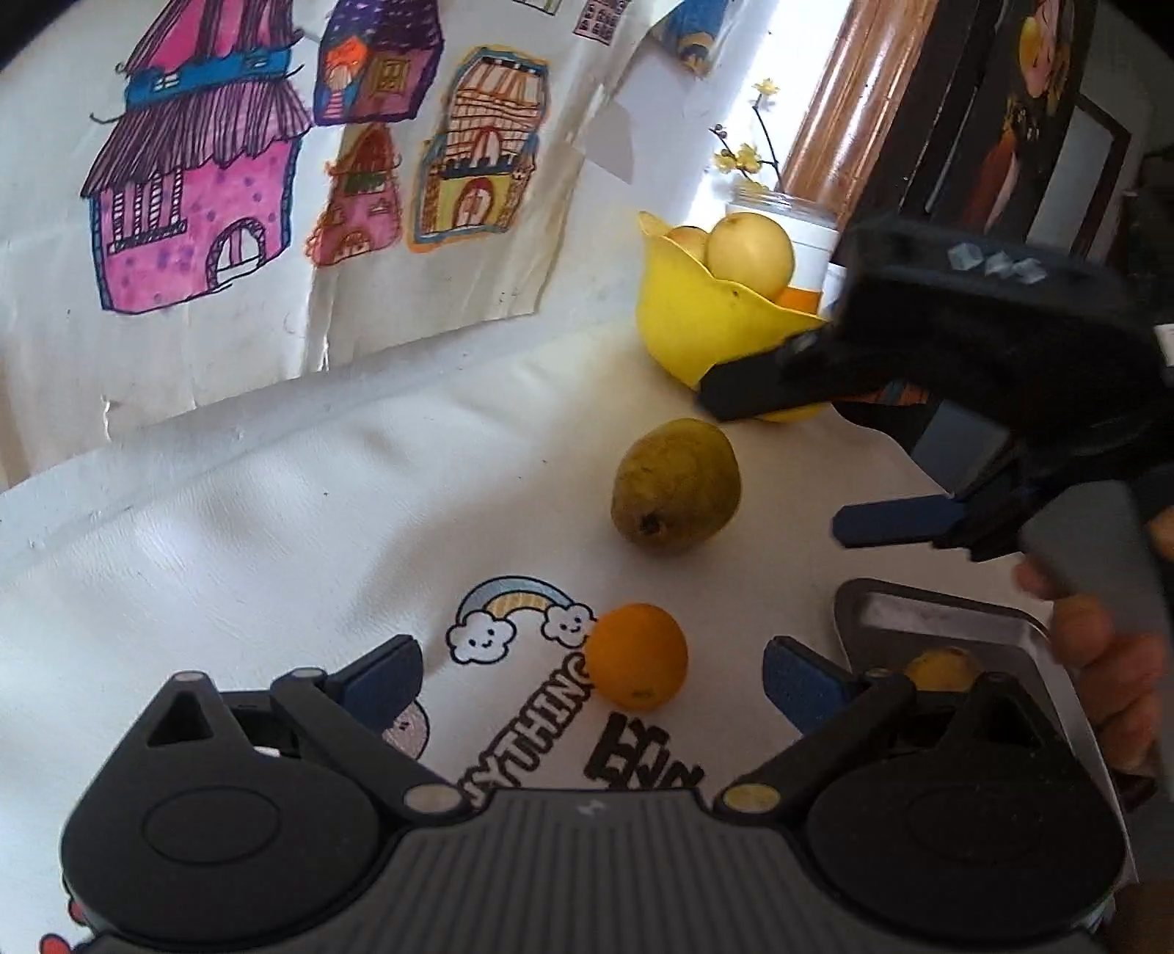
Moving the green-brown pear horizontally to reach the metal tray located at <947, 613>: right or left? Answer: Right
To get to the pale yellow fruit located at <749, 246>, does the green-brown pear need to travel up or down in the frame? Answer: Up
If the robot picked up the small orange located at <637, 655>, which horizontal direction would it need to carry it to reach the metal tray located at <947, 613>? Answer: Right
